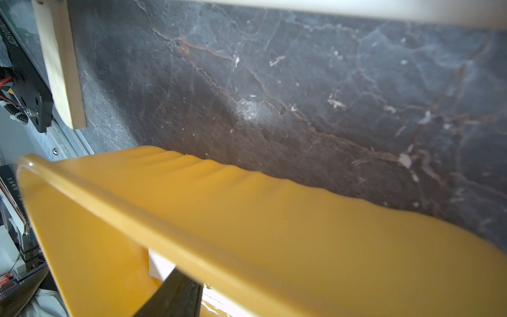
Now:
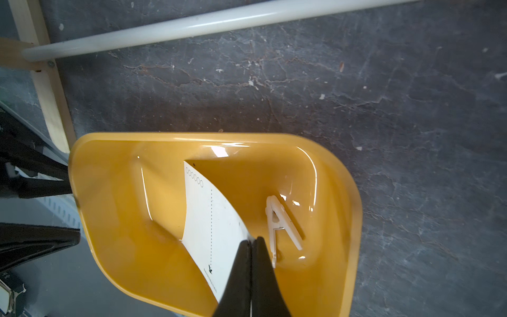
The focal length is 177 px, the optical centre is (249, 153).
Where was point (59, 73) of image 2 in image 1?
[69, 12]
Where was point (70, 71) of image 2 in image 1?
[82, 15]
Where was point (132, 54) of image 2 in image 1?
[170, 13]
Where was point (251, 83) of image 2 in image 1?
[404, 160]
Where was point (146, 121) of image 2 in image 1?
[171, 131]
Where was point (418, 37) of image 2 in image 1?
out of view
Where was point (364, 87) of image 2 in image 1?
out of view
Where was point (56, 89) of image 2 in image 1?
[62, 37]
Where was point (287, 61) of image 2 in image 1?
out of view
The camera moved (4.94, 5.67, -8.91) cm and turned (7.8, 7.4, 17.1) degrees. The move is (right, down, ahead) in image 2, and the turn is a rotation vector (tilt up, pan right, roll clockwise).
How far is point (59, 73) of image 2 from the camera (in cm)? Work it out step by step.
Same point in image 1: (69, 12)
Lens distortion: small, but non-square pixels can throw off triangulation
Estimated depth ≈ 22.6 cm
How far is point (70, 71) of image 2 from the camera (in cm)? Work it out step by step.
Same point in image 1: (82, 15)
Lens distortion: small, but non-square pixels can throw off triangulation
Estimated depth ≈ 22.1 cm
